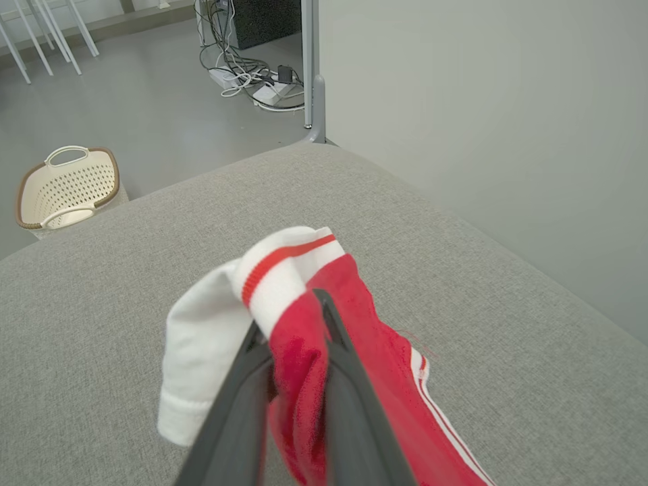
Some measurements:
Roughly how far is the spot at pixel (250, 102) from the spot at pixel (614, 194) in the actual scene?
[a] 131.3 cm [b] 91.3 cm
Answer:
[a] 131.3 cm
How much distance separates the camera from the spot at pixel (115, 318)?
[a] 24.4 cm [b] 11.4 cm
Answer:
[a] 24.4 cm
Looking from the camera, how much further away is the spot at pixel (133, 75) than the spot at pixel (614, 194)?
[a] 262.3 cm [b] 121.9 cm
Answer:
[b] 121.9 cm
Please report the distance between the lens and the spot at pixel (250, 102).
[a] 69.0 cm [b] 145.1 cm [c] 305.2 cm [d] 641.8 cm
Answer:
[b] 145.1 cm
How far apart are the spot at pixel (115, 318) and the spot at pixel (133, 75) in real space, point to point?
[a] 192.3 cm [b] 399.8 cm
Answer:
[a] 192.3 cm
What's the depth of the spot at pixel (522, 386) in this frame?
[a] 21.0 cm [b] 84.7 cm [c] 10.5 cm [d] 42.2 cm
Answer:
[a] 21.0 cm
